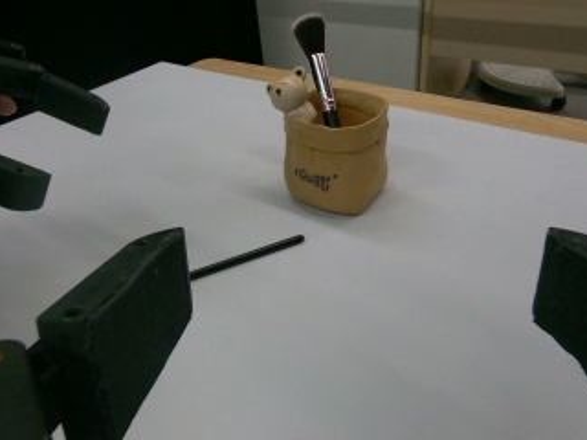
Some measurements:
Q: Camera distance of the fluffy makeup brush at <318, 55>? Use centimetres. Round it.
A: About 31 centimetres
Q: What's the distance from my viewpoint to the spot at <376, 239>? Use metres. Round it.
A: About 0.29 metres
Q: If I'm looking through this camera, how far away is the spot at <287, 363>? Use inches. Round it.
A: About 9 inches
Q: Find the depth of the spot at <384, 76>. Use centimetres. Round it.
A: About 154 centimetres
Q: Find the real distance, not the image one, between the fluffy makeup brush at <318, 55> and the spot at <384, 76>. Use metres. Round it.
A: About 1.35 metres
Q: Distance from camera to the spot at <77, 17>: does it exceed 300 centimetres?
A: No
